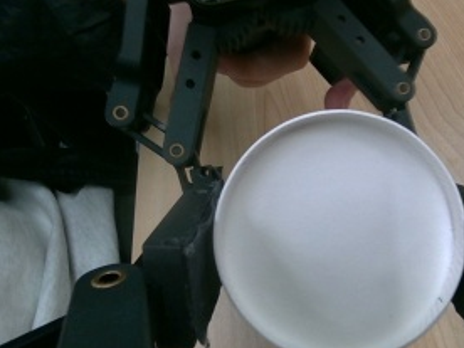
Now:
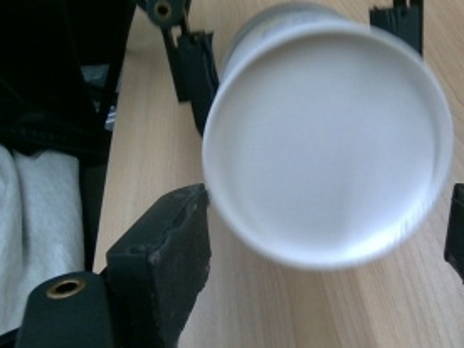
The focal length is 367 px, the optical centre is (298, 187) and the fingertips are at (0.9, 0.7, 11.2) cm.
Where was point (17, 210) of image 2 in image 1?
[63, 249]
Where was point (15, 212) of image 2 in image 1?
[61, 251]
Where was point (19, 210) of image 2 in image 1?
[64, 248]
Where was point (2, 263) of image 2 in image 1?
[53, 299]
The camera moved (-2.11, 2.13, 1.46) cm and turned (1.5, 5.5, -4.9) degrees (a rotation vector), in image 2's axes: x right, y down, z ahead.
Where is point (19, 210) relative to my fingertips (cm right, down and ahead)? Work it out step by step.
Same point in image 1: (64, 248)
Lens distortion: small
With the camera's turn undone = (64, 248) rotated by (-1.5, -5.5, 4.9) degrees = (5, 239)
Parallax in y = 239 - 210 = 29 px
Pixels from centre = 239 - 187 = 52 px
Depth = (focal length * move down - pixels from centre * move ahead) / parallax = (367 * 2.13 - 52 * 1.46) / 29 = (781.71 - 75.92) / 29 = 705.79 / 29 = 24.3 cm
Right of the camera ≈ -18.7 cm
Down from the camera ≈ 1.5 cm
From the fingertips = (right, down, depth) - fingertips = (-18.7, 1.5, 24.3) - (0.9, 0.7, 11.2) = (-19.6, 0.8, 13.1) cm
Would the fingertips close on that exact spot? no
